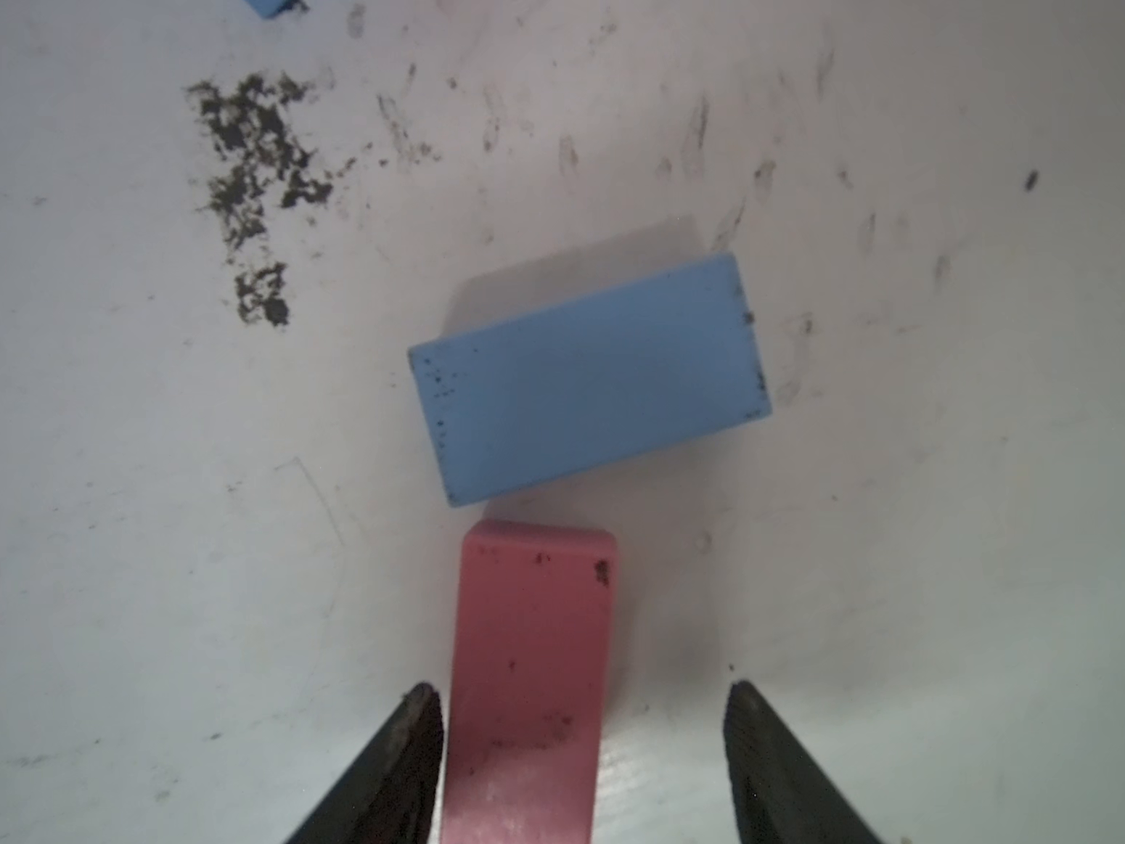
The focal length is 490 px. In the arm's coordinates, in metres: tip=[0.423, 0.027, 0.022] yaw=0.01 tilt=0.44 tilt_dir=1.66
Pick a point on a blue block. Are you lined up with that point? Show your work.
Blue block: at (618, 373)
Going straight down, the gripper lands at: (586, 709)
Offset right in the image ≈ 0.006 m
Offset up in the image ≈ 0.060 m
Image right, in the arm's axes = (cos(yaw), sin(yaw)) = (cos(0.01), sin(0.01)) = (1.000, 0.010)
Image up, in the arm's axes = (-sin(yaw), cos(yaw)) = (-0.010, 1.000)
Move = offset right * image right + offset up * image up = 0.006 * (1.000, 0.010) + 0.060 * (-0.010, 1.000) = (0.005, 0.060) m
New position = tip + move = (0.423, 0.027) + (0.005, 0.060) = (0.428, 0.087) m
Length of the move = sqrt(0.005^2 + 0.060^2) = 0.060 m
Lined up (within 0.02 m)? 0.060 >= 0.02, so no
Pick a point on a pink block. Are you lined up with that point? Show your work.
Pink block: at (536, 572)
Going straight down, the gripper lands at: (586, 709)
Offset right in the image ≈ -0.008 m
Offset up in the image ≈ 0.027 m
Image right, in the arm's axes = (cos(yaw), sin(yaw)) = (cos(0.01), sin(0.01)) = (1.000, 0.010)
Image up, in the arm's axes = (-sin(yaw), cos(yaw)) = (-0.010, 1.000)
Move = offset right * image right + offset up * image up = -0.008 * (1.000, 0.010) + 0.027 * (-0.010, 1.000) = (-0.008, 0.027) m
New position = tip + move = (0.423, 0.027) + (-0.008, 0.027) = (0.415, 0.054) m
Length of the move = sqrt((-0.008)^2 + 0.027^2) = 0.028 m
Lined up (within 0.02 m)? 0.028 >= 0.02, so no
